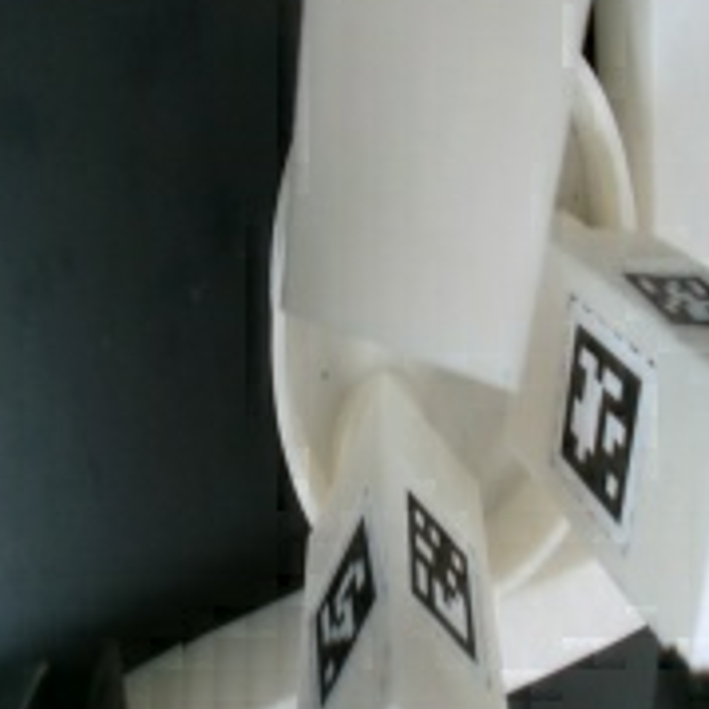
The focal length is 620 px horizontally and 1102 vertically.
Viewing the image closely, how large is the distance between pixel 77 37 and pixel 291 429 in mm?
83

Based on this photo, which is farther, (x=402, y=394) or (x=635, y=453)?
(x=402, y=394)

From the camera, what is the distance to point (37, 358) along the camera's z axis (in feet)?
0.610

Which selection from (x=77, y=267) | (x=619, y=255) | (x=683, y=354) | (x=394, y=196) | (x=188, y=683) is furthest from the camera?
(x=188, y=683)

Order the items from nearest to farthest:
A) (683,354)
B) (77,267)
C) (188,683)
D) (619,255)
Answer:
1. (683,354)
2. (619,255)
3. (77,267)
4. (188,683)

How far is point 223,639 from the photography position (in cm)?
21.0

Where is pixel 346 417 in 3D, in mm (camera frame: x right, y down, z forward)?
(-2, 11, 184)

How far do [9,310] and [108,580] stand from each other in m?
0.057

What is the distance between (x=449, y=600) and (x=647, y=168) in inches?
3.32

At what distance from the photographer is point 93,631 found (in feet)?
0.682

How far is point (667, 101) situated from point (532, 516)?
0.078 m

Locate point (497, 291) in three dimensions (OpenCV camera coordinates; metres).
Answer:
(0.022, -0.005, 0.096)

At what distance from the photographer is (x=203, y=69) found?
0.575ft

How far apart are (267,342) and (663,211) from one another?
115 millimetres

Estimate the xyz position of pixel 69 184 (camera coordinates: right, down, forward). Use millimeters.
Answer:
(-81, -27, 177)

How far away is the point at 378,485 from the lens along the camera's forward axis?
0.505 feet

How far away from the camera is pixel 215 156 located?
0.181 m

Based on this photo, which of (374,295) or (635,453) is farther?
(635,453)

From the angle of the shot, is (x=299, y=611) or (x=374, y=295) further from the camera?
(x=299, y=611)

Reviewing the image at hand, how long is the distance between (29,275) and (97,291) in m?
0.018

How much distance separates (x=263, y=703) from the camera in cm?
19.0

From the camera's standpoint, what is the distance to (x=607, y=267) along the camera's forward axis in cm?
15.1

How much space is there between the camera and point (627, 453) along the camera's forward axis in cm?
13.8
